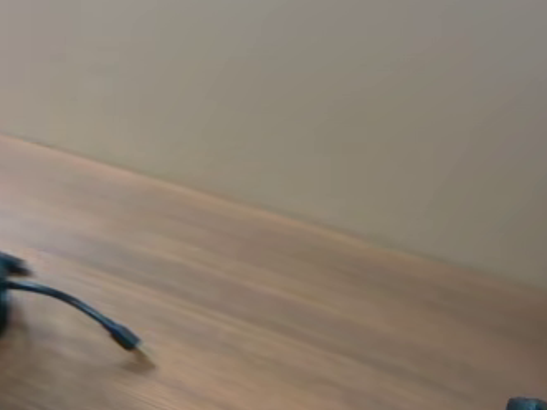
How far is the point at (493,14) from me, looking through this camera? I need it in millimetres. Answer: Somewhere near 536 mm.
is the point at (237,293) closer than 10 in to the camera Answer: No
